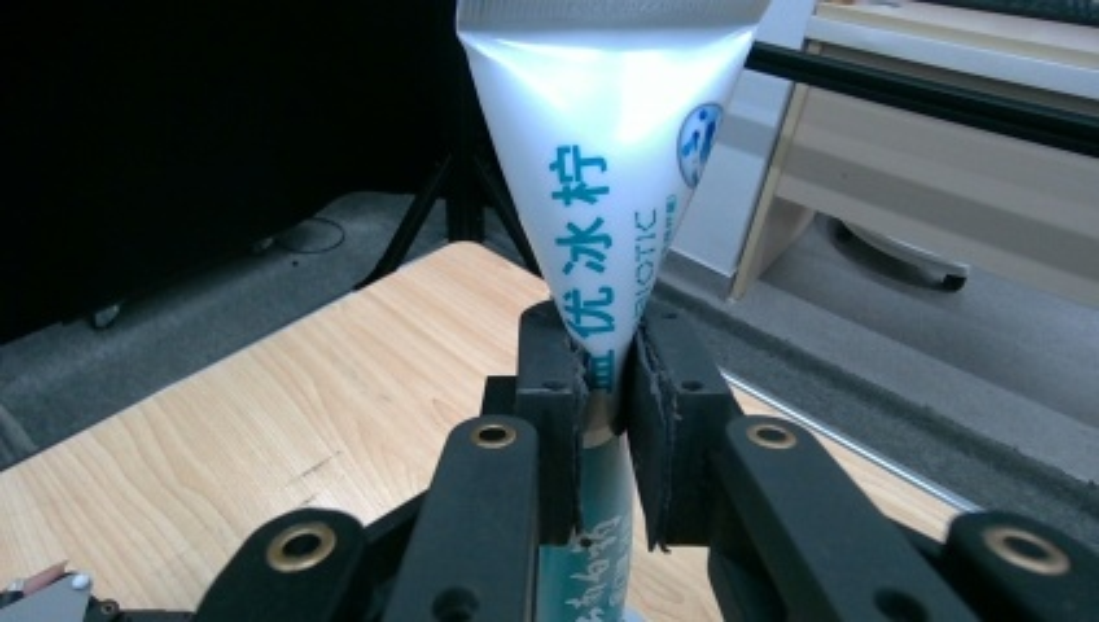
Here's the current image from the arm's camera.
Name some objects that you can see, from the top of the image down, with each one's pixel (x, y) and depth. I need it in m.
1. black tripod: [470, 174], 1.467 m
2. light wooden desk: [351, 405], 0.436 m

